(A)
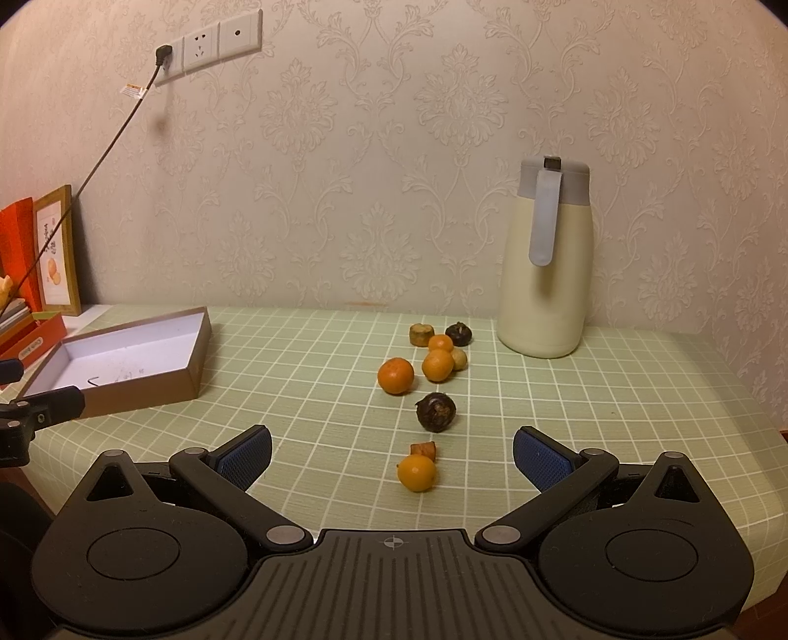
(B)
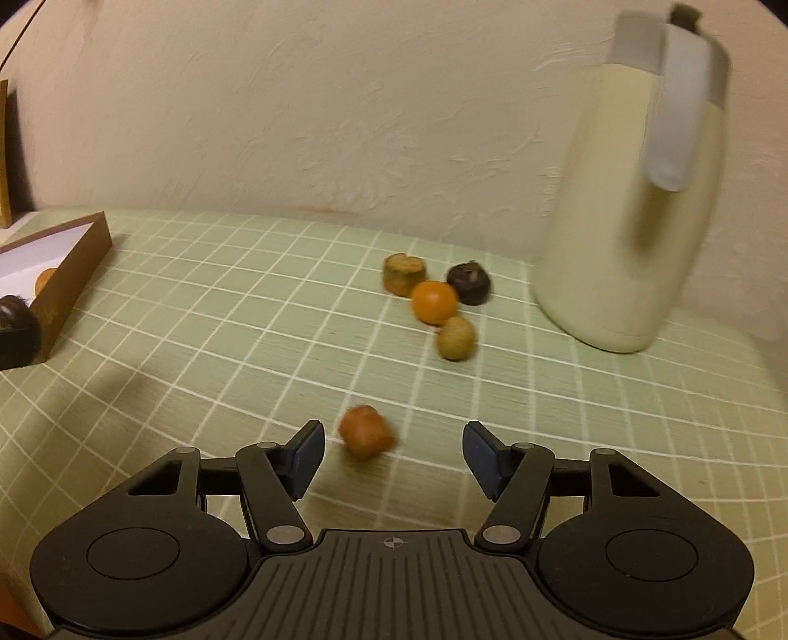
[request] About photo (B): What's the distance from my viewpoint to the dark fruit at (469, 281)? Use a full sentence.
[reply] The dark fruit at (469, 281) has a depth from the camera of 0.282 meters.
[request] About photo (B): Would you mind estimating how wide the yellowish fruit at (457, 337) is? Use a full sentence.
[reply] The real width of the yellowish fruit at (457, 337) is roughly 0.027 meters.
